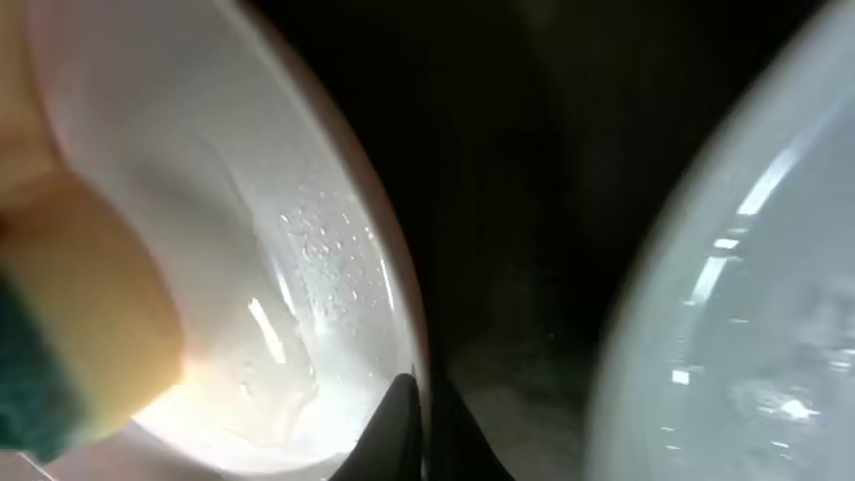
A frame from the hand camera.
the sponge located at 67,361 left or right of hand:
left
